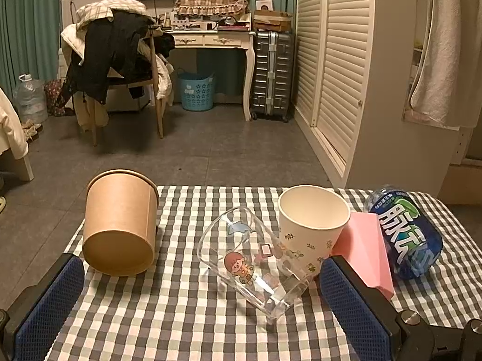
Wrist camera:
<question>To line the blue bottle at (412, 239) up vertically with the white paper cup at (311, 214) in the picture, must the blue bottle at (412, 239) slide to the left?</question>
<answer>yes</answer>
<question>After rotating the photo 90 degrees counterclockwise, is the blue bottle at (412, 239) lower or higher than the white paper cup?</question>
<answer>higher</answer>
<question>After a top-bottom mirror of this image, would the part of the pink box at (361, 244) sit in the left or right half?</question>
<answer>right</answer>
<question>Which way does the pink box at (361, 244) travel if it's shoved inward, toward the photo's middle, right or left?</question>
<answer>left</answer>
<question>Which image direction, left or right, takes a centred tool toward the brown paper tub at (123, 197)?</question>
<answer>left</answer>
